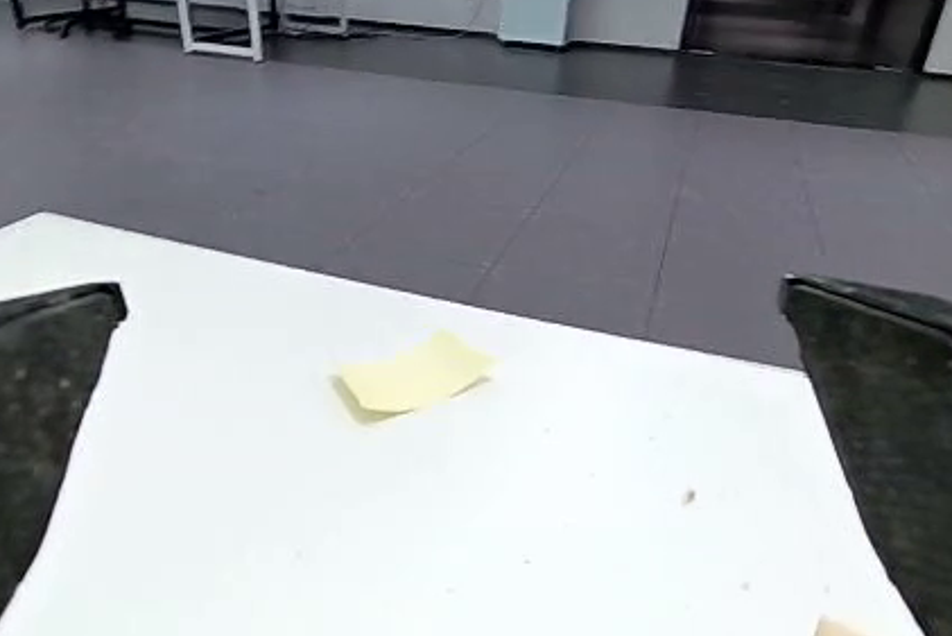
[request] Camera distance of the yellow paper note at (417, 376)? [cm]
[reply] 42.1
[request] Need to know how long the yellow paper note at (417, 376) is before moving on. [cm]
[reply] 8.7
